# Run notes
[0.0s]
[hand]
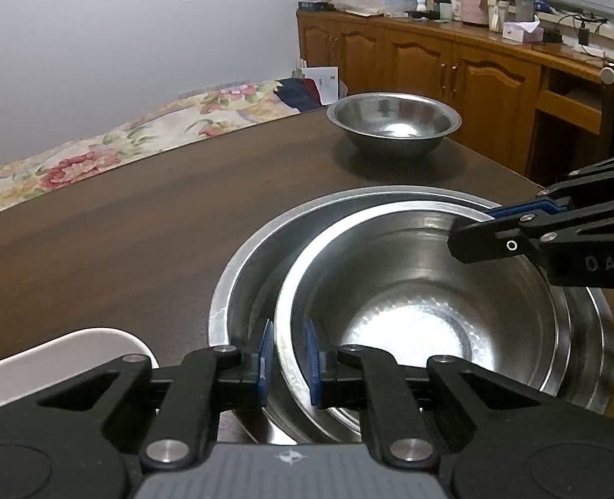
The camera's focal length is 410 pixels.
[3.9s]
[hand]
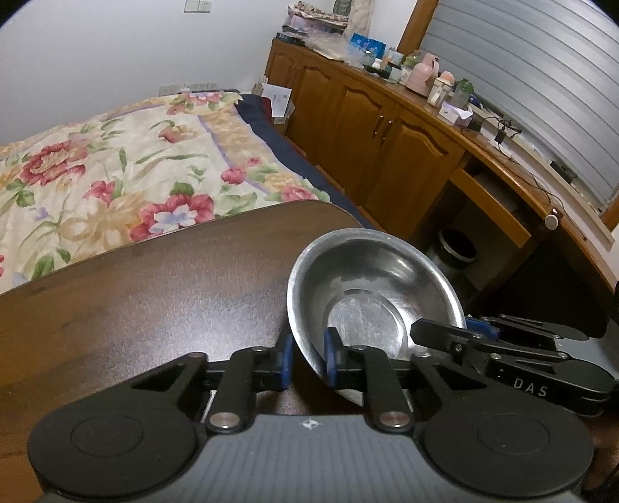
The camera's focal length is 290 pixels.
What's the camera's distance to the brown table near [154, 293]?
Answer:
The camera is 17.5 cm from the brown table near [154, 293].
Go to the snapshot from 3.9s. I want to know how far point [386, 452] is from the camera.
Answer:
Around 5.0 cm.
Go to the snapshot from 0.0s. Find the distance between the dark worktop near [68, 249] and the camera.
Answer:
The depth is 28.8 cm.
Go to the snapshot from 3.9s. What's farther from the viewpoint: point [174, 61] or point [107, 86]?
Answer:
I'd go with point [174, 61].
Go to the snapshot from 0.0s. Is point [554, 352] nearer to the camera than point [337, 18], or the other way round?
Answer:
Point [554, 352] is nearer.
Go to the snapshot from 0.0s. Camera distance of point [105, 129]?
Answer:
189.0 cm, roughly.
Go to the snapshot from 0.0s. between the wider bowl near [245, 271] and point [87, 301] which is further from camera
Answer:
The more distant is point [87, 301].
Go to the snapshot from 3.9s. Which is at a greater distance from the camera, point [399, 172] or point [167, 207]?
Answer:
Point [399, 172], by depth.
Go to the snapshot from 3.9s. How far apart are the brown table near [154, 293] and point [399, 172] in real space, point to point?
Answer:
Straight line: 117.8 cm.
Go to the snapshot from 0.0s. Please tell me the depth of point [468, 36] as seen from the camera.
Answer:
I'd estimate 121.5 cm.
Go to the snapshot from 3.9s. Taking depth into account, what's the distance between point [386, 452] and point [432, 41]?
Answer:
Around 186.0 cm.
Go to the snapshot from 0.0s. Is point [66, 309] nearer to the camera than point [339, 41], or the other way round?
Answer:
Point [66, 309] is nearer.
